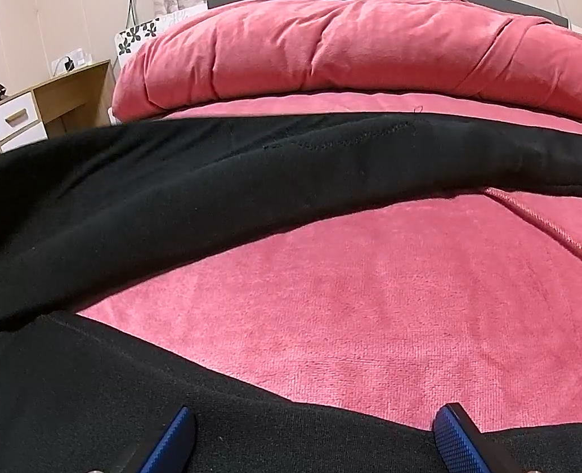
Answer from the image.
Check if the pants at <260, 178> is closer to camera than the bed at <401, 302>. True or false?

false

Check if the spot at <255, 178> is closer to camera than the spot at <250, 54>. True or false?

true

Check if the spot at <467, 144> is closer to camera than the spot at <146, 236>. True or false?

false

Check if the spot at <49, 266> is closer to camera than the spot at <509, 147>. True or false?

true

